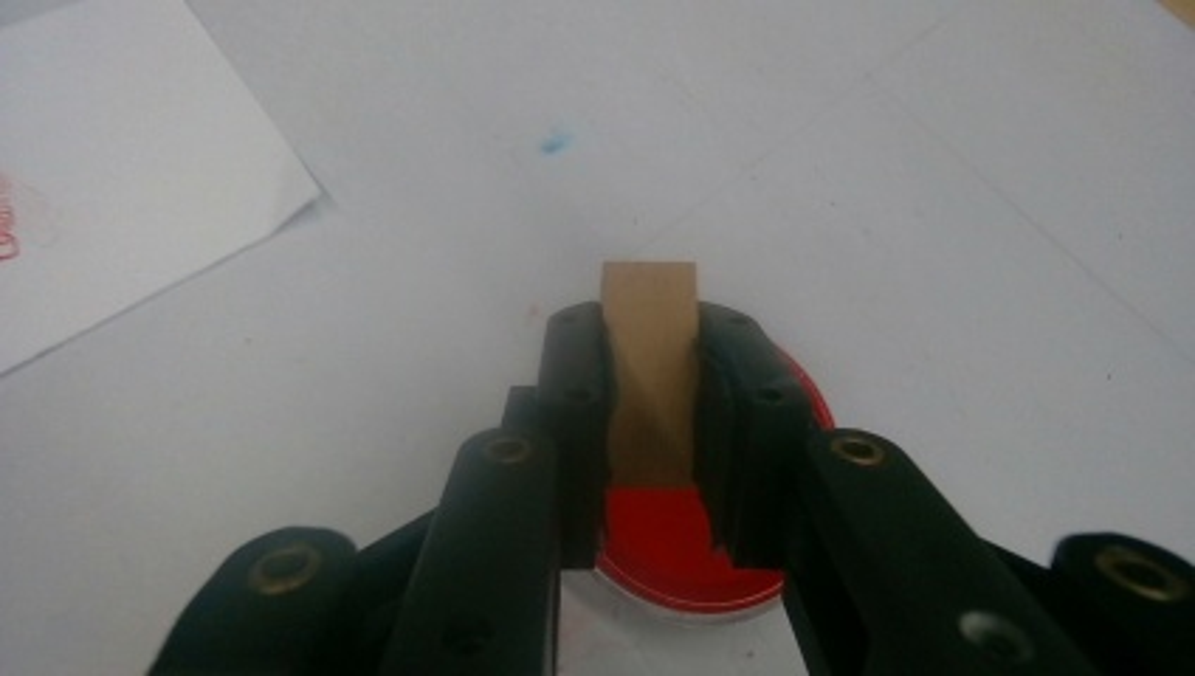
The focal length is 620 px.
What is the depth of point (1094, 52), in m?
0.256
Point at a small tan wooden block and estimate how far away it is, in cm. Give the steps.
Position in the image: (649, 288)
Endpoints: (649, 263), (649, 485)
Apparent span = 485 - 263 = 222 px
Real span: about 3.8 cm
Distance from the camera = focal length * real span / apparent span = 620 * 3.8 / 222 = 10.6 cm
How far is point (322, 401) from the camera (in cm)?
16.2
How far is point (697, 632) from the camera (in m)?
0.155
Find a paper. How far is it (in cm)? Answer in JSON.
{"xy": [156, 176], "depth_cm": 17.7}
